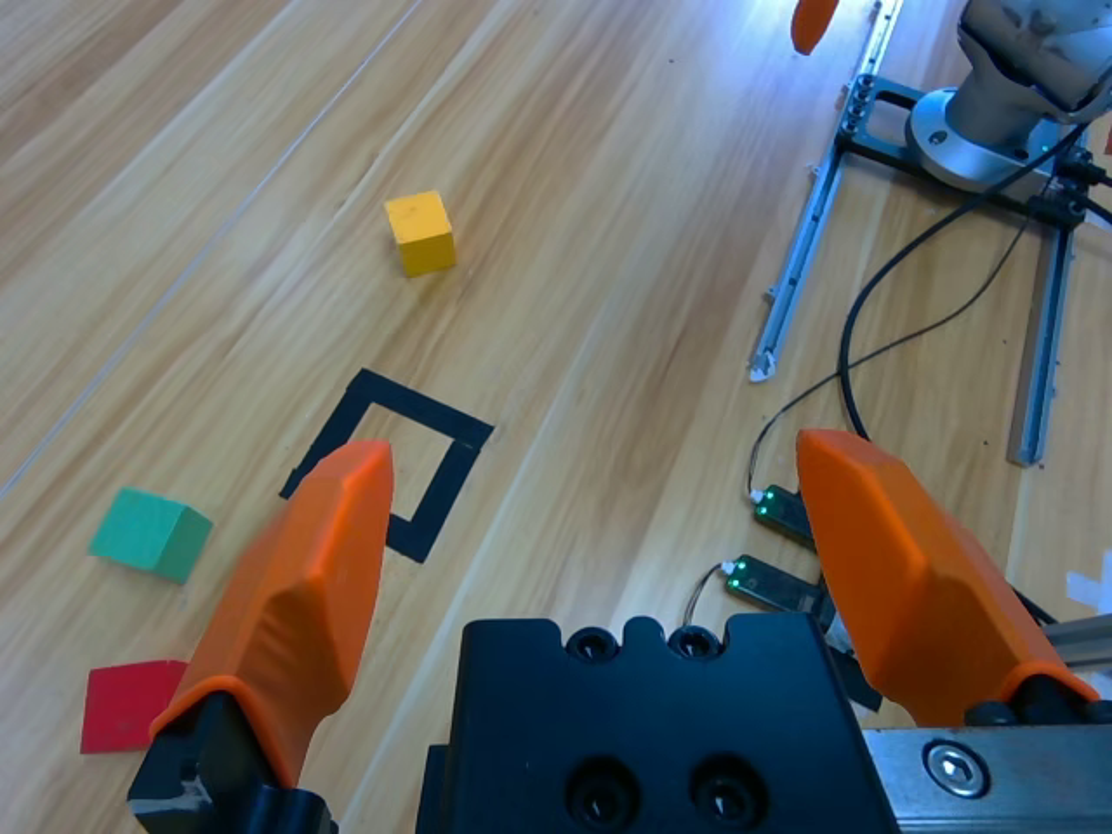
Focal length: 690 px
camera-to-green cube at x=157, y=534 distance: 15 in.
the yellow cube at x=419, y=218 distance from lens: 19 in.
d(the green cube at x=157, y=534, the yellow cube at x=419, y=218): 10 in.
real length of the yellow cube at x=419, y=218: 2 in.
